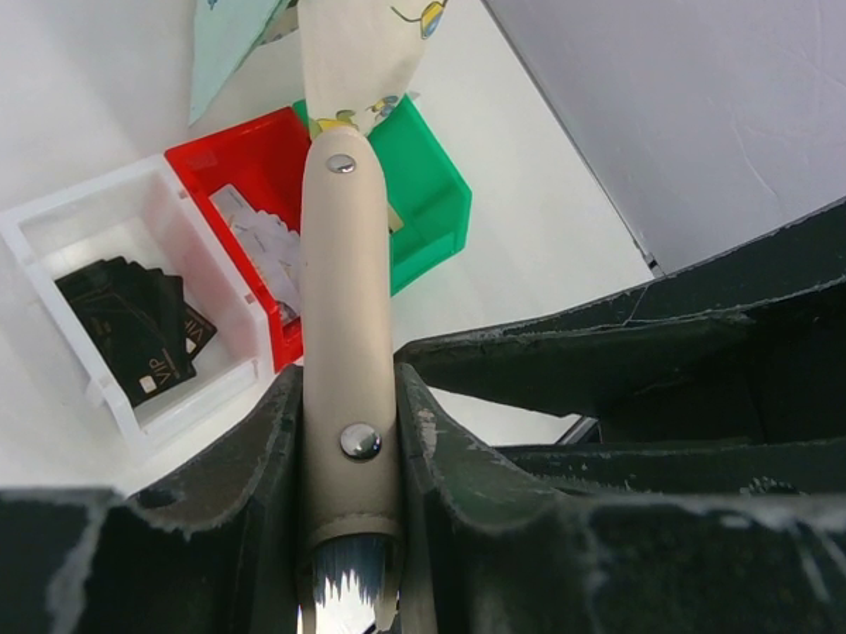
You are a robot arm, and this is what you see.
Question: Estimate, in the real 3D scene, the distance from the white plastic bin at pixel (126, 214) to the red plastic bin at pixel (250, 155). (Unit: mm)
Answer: Roughly 113 mm.

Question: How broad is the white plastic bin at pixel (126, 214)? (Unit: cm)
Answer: Roughly 11.9 cm.

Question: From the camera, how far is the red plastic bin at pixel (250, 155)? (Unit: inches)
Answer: Roughly 20.2 in.

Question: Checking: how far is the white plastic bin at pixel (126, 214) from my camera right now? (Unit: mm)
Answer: Roughly 471 mm.

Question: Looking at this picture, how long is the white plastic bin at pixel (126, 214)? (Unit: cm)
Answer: Roughly 18.2 cm.

